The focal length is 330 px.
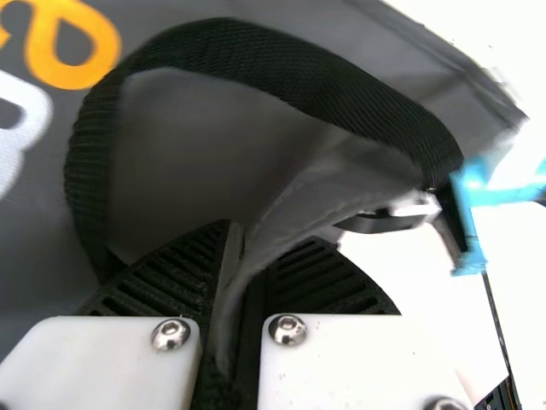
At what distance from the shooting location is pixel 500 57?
0.667 metres

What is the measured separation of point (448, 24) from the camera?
0.568 m

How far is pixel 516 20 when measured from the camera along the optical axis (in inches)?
23.87

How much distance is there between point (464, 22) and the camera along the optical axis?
1.877 ft

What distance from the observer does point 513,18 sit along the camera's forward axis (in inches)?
23.47

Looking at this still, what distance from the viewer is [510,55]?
0.693 metres

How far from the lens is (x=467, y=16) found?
554 mm

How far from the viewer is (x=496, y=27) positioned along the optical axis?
2.023ft

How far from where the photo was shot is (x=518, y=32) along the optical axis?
66.3 centimetres
